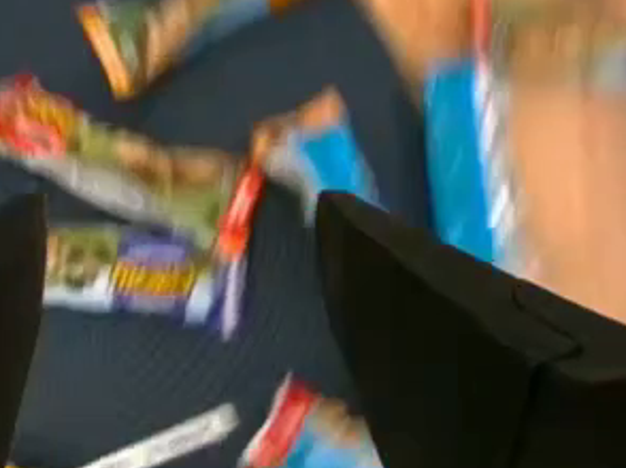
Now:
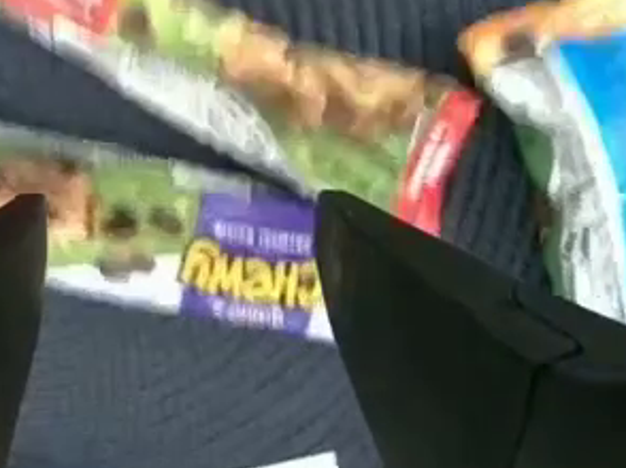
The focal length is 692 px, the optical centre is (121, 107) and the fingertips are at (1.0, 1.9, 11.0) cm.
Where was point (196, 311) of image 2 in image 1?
[120, 304]
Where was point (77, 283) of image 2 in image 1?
[52, 294]
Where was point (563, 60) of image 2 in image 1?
[299, 142]
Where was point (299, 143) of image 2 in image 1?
[163, 201]
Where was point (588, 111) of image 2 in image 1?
[317, 166]
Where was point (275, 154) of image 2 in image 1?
[153, 209]
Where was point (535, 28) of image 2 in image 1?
[282, 127]
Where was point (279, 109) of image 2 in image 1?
[150, 183]
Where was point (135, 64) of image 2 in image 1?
[78, 172]
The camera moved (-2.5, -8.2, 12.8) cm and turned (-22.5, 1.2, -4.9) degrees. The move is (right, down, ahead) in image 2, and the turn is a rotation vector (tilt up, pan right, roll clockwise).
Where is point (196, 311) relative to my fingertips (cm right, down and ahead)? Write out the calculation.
In image 1: (120, 304)
Lens distortion: small
With the camera's turn undone = (120, 304) rotated by (22.5, -1.2, 4.9) degrees = (101, 26)
Parallax in y = 26 - 311 = -285 px
Pixels from centre = 26 - 107 = -81 px
Depth = (focal length * move down - pixels from centre * move ahead) / parallax = (692 * (-8.2) - (-81) * 12.8) / (-285) = (-5674.4 - (-1036.8)) / (-285) = -4637.6 / (-285) = 16.3 cm
Right of the camera = (x - centre x) * depth / focal length = (196 - 121) * 16.3 / 692 = 1.8 cm
Down from the camera = (y - centre y) * depth / focal length = (311 - 107) * 16.3 / 692 = 4.8 cm
From the fingertips = (right, down, depth) - fingertips = (1.8, 4.8, 16.3) - (1.0, 1.9, 11.0) = (0.8, 2.9, 5.3) cm
Between the fingers? no
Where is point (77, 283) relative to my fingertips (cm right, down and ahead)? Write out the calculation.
In image 1: (52, 294)
Lens distortion: small
With the camera's turn undone = (52, 294) rotated by (22.5, -1.2, 4.9) degrees = (35, 11)
Parallax in y = 11 - 283 = -272 px
Pixels from centre = 11 - 107 = -96 px
Depth = (focal length * move down - pixels from centre * move ahead) / parallax = (692 * (-8.2) - (-96) * 12.8) / (-272) = (-5674.4 - (-1228.8)) / (-272) = -4445.6 / (-272) = 16.3 cm
Right of the camera = (x - centre x) * depth / focal length = (77 - 121) * 16.3 / 692 = -1.0 cm
Down from the camera = (y - centre y) * depth / focal length = (283 - 107) * 16.3 / 692 = 4.1 cm
From the fingertips = (right, down, depth) - fingertips = (-1.0, 4.1, 16.3) - (1.0, 1.9, 11.0) = (-2.0, 2.2, 5.3) cm
Between the fingers? no
